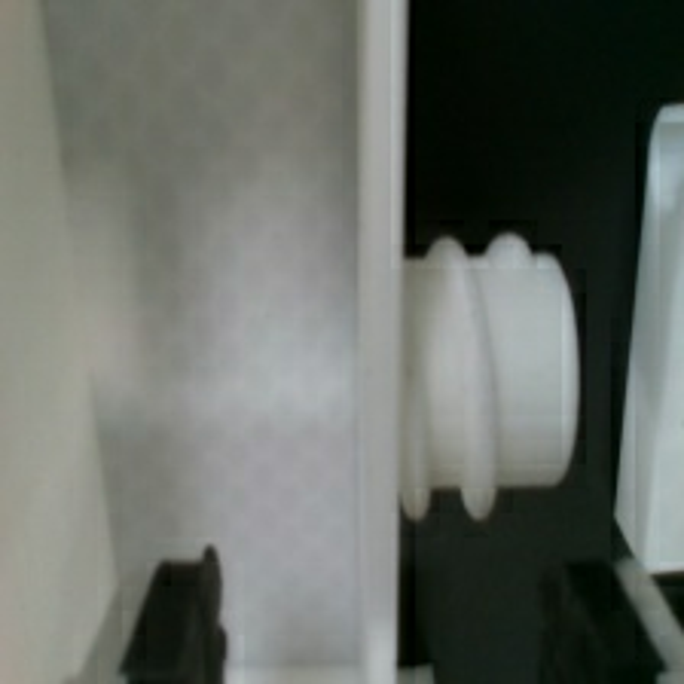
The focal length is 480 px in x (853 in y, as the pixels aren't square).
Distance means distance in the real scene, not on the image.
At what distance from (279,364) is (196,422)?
20 mm

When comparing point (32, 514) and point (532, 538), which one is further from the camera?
point (532, 538)

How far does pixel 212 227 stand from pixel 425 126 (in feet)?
0.146

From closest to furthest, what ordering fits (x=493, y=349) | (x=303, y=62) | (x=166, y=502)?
(x=493, y=349), (x=303, y=62), (x=166, y=502)

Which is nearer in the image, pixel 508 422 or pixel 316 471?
pixel 508 422

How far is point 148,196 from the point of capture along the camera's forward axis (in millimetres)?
97

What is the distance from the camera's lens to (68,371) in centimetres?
9.7

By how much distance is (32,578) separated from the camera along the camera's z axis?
86 mm

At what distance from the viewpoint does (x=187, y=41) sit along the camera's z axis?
0.297 ft

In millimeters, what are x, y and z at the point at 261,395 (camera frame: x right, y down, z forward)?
(-19, 7, 106)

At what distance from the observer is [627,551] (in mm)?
116

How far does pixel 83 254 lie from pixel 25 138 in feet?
0.058

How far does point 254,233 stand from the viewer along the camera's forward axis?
0.099 metres

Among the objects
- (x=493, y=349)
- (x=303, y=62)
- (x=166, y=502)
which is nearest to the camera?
(x=493, y=349)

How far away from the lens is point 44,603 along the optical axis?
89 millimetres

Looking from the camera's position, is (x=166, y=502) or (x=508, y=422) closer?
(x=508, y=422)

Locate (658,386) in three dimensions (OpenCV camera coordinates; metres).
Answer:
(0.064, 0.006, 0.100)

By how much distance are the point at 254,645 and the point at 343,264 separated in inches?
2.38

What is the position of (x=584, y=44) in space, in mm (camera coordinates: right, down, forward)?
(45, -31, 92)

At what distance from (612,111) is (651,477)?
44mm

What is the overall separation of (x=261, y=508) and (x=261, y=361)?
0.021 metres

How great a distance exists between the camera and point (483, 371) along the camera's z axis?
6.5 cm

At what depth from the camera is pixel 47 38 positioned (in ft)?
0.295
